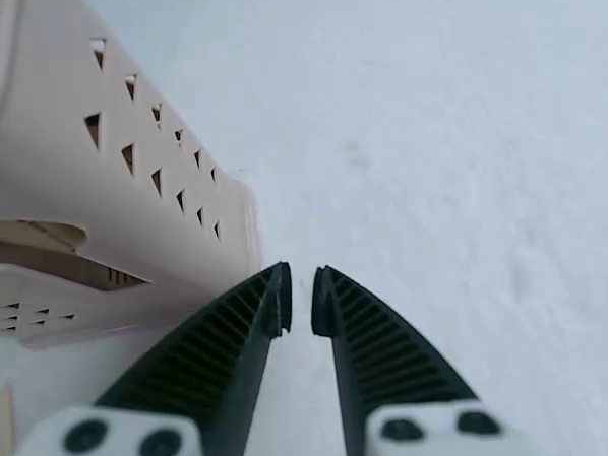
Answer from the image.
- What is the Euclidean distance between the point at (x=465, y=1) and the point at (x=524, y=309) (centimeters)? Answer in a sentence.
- In the real scene, the point at (x=465, y=1) and the point at (x=524, y=309) are separated by 19 cm, point to point.
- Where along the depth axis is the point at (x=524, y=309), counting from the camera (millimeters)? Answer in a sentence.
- Looking through the camera, the point at (x=524, y=309) is about 208 mm away.
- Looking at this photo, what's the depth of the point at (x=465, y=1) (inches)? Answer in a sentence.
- The depth of the point at (x=465, y=1) is 11 in.
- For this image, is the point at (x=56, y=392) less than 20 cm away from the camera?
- No.
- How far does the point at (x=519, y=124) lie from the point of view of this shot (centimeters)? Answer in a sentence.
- The range from the camera to the point at (x=519, y=124) is 24 cm.
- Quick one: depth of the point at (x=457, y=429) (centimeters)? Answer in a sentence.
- From the viewpoint of this photo, the point at (x=457, y=429) is 7 cm away.
